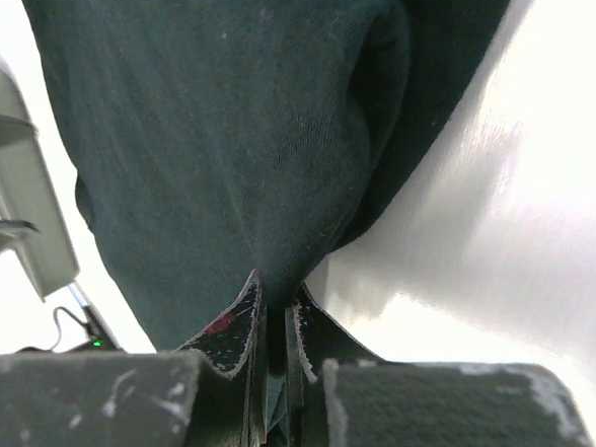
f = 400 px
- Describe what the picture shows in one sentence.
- A black gripper is pinching a piece of dark cloth above a shiny white surface.
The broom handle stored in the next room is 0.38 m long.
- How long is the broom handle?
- 0.38 m
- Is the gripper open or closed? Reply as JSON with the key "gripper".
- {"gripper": "closed"}
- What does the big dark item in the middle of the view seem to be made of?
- Soft fabric
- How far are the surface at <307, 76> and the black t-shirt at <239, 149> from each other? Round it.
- That's roughly 4 centimeters.
